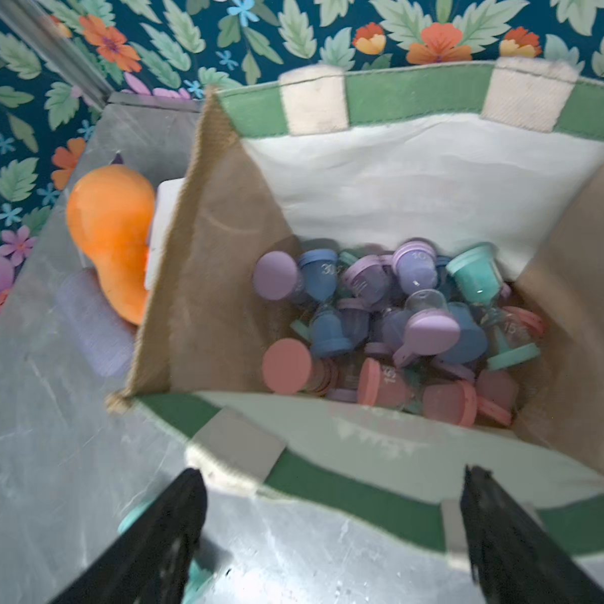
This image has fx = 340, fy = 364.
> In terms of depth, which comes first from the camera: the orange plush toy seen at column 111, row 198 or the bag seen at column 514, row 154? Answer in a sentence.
From the camera's viewpoint, the closer of the orange plush toy seen at column 111, row 198 and the bag seen at column 514, row 154 is the bag.
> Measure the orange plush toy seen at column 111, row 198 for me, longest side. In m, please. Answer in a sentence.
The overall length of the orange plush toy seen at column 111, row 198 works out to 0.154 m.
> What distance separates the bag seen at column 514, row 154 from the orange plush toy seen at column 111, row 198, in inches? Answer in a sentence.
The distance from the bag seen at column 514, row 154 to the orange plush toy seen at column 111, row 198 is 16.4 in.
